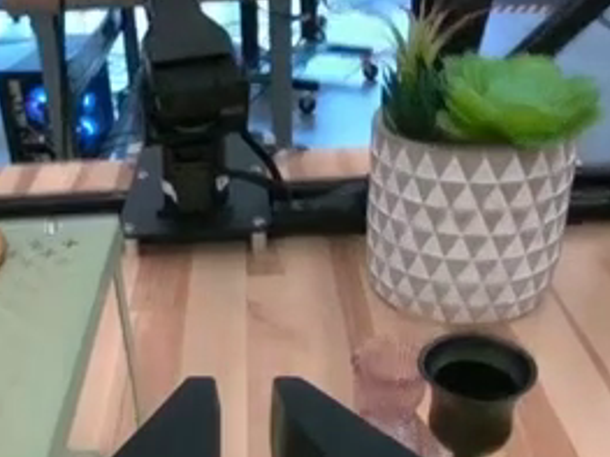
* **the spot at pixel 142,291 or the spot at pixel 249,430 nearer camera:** the spot at pixel 249,430
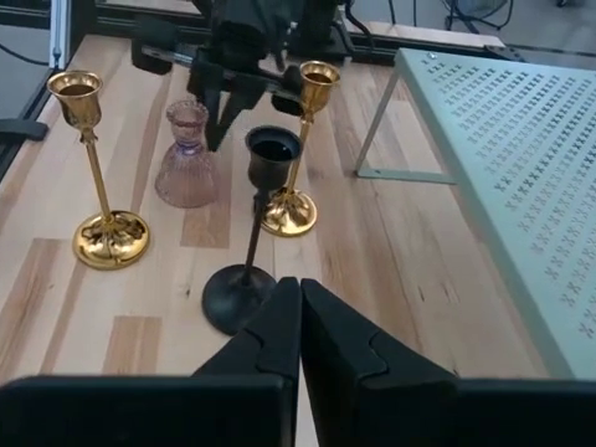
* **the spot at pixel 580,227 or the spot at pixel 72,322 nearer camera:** the spot at pixel 580,227
